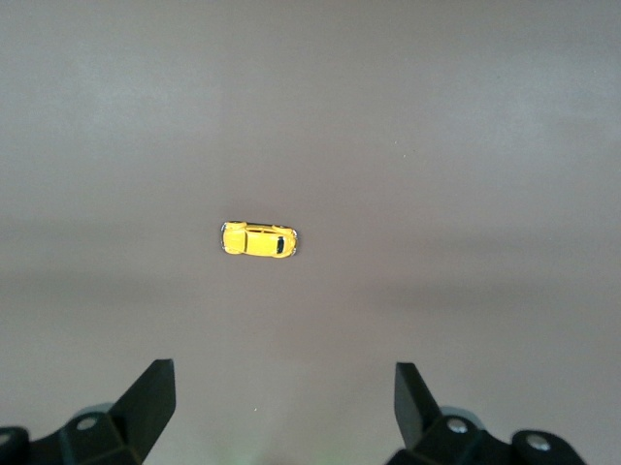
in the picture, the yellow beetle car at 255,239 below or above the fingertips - above
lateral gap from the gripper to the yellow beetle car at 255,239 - left: 6.7 centimeters
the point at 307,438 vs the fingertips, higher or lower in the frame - lower
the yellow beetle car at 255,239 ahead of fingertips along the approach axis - 37.3 centimeters
